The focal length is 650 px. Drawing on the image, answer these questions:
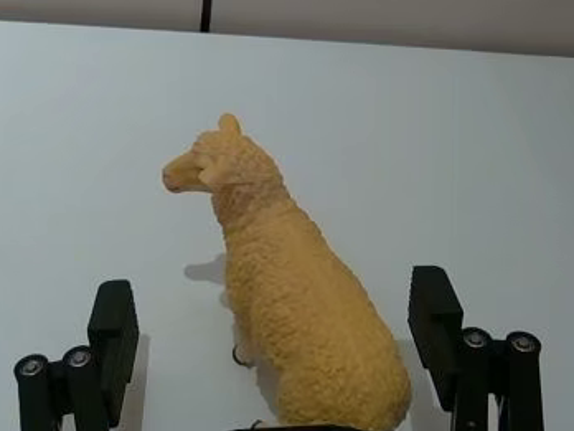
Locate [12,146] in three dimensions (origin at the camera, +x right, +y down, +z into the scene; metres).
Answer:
(-0.107, -0.027, 0.246)

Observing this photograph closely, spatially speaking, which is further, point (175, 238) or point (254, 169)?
point (175, 238)

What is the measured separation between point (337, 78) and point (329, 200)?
0.256 feet

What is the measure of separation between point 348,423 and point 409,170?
0.528 feet

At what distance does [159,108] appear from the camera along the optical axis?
27.4 centimetres

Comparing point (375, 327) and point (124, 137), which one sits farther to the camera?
point (124, 137)

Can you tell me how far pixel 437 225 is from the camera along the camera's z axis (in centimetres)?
26.5

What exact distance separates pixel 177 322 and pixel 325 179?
3.63 inches

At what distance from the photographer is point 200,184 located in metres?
0.163

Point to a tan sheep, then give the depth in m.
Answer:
[284,255], 0.155 m

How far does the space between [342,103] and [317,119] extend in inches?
0.71

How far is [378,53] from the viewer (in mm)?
330

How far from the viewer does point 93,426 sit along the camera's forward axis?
13.8cm

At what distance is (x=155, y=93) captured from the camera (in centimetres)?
28.0

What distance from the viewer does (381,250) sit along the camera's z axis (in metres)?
0.252

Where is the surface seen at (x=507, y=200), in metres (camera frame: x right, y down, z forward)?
(0.094, -0.007, 0.281)

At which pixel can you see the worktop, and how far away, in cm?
(558, 172), 29.7 cm

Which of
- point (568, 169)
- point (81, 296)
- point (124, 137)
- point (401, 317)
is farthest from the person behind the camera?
point (568, 169)

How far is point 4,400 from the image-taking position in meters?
0.186
